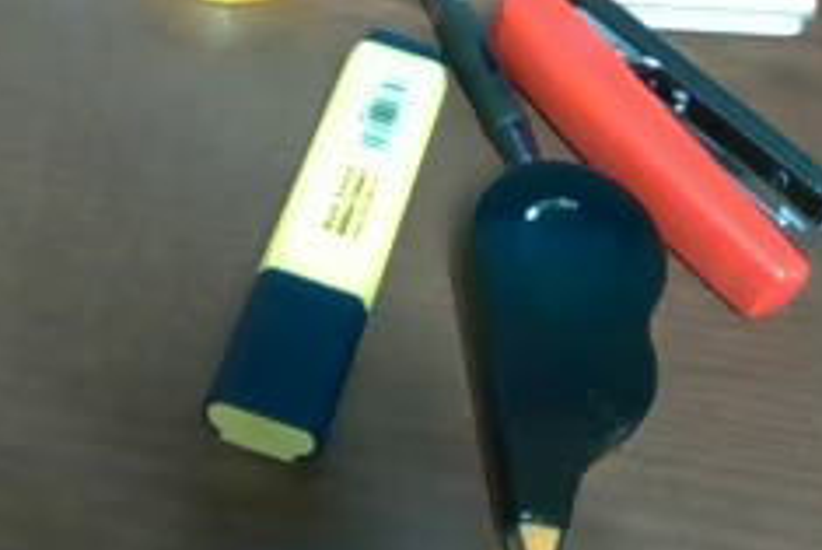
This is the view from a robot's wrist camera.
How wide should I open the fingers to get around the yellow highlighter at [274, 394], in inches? About 0.9 in, judging by the image.
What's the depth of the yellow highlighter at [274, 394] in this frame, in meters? It's 0.216 m away.
